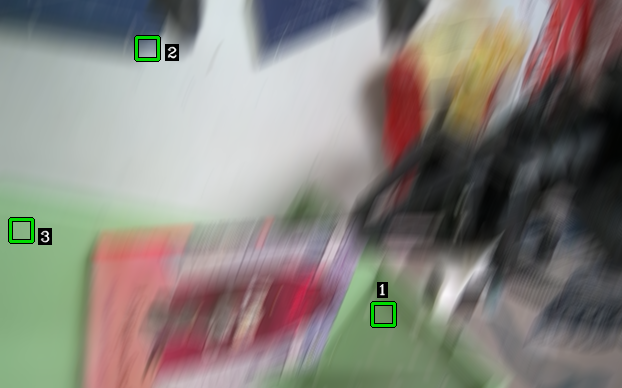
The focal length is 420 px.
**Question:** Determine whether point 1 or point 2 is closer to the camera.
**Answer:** point 2

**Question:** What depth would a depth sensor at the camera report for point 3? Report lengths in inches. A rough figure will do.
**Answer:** 7 inches

